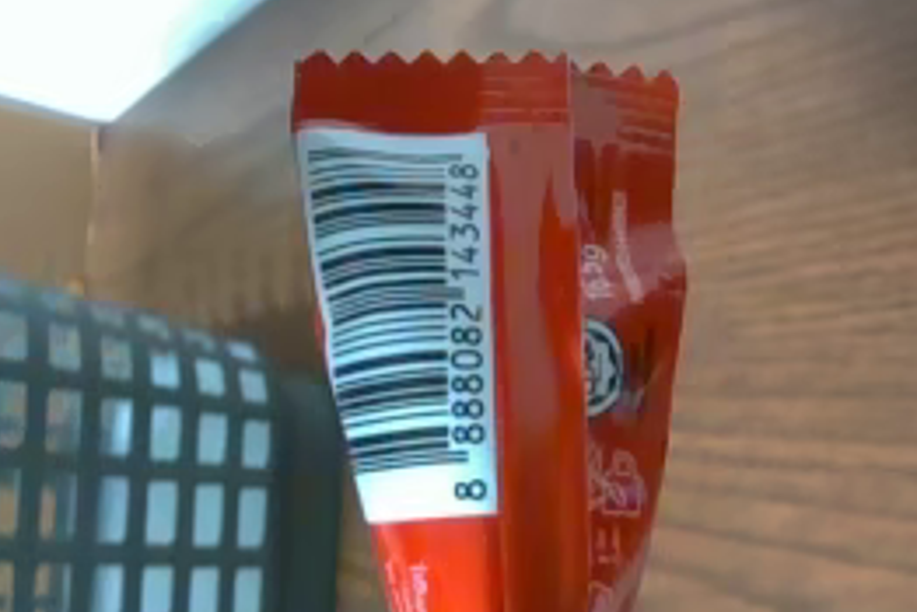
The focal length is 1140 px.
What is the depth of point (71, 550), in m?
0.45
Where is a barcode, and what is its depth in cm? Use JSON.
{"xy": [390, 183], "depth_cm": 9.1}
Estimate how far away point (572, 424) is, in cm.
9.0
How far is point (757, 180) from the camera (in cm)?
37.1
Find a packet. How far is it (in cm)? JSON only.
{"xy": [484, 162], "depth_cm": 9.1}
